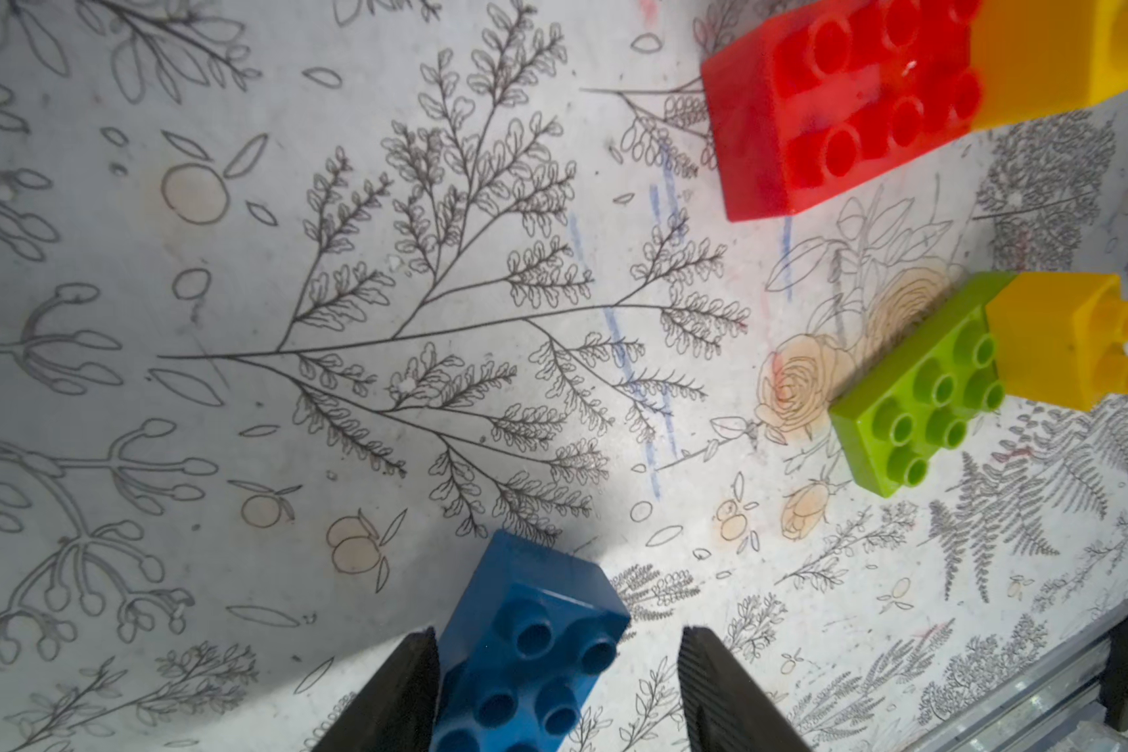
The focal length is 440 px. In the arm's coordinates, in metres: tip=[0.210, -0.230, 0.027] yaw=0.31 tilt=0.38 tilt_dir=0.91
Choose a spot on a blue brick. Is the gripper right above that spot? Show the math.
Blue brick: at (531, 609)
Spot straight below the gripper: (552, 648)
Gap right in the image ≈ -0.006 m
Gap up in the image ≈ 0.012 m
Image right, in the arm's axes = (cos(yaw), sin(yaw)) = (cos(0.31), sin(0.31)) = (0.952, 0.305)
Image up, in the arm's axes = (-sin(yaw), cos(yaw)) = (-0.305, 0.952)
Move = gap right × image right + gap up × image up = -0.006 × (0.952, 0.305) + 0.012 × (-0.305, 0.952) = (-0.009, 0.010) m
Goal = tip + move = (0.210, -0.230) + (-0.009, 0.010) = (0.201, -0.220) m
Length of the move = √((-0.009)² + 0.010²) = 0.013 m
Lined up (within 0.02 m)? 0.013 < 0.02, so yes
